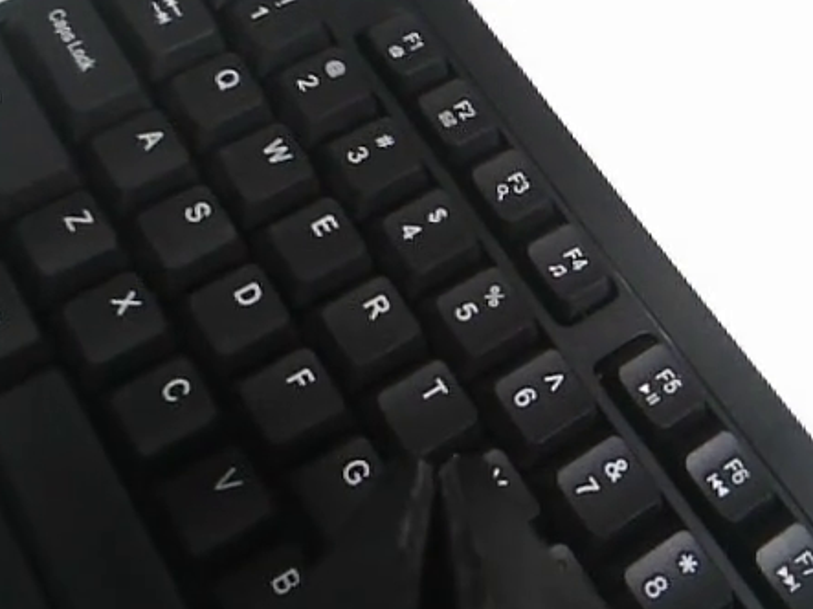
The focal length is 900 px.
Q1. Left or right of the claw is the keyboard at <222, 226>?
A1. left

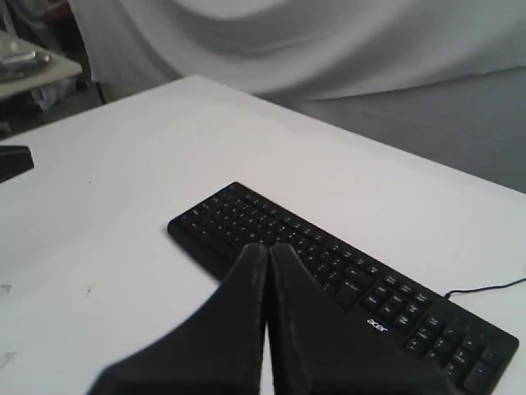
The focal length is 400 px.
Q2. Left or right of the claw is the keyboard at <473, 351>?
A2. right

